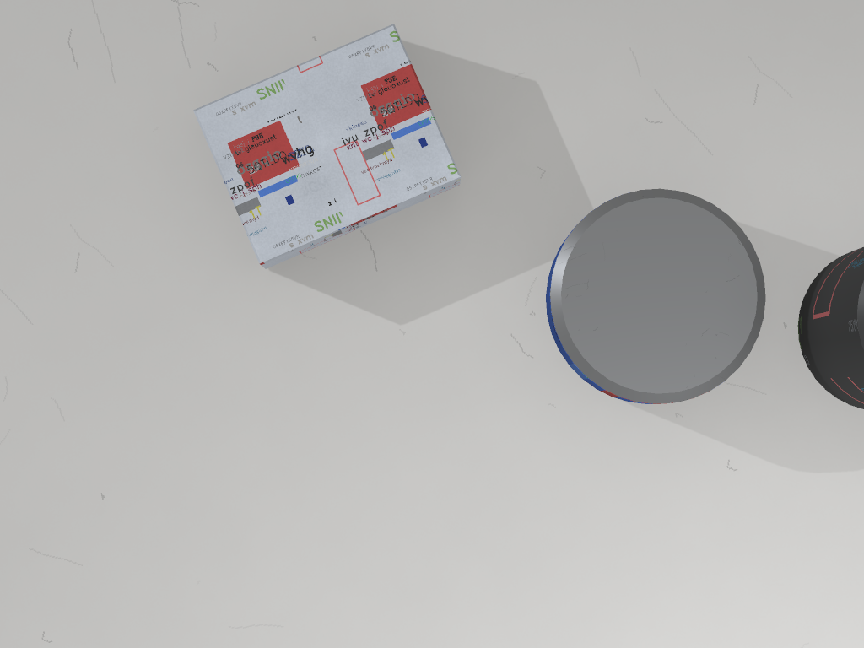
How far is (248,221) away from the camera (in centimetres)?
72.4

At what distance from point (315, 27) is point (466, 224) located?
0.336 feet

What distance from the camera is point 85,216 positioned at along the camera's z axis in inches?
29.66

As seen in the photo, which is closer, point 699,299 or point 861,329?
point 861,329

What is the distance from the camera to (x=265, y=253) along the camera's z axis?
72.3 cm

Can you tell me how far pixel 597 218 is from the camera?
71.8 cm

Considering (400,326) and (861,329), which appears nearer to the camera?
(861,329)

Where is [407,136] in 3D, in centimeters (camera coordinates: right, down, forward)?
(-1.0, -7.4, 72.5)

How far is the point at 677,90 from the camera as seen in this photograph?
756 millimetres

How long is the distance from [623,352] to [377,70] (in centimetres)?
14.8

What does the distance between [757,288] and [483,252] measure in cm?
11.3

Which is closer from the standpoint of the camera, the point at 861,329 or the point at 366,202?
the point at 861,329

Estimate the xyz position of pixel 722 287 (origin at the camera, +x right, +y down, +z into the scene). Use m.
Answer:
(0.114, -0.014, 0.717)

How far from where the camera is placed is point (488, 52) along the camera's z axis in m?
0.756

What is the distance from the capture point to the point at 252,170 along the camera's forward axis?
725 mm

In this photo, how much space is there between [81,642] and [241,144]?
213 mm

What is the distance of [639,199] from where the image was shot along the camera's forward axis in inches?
28.29
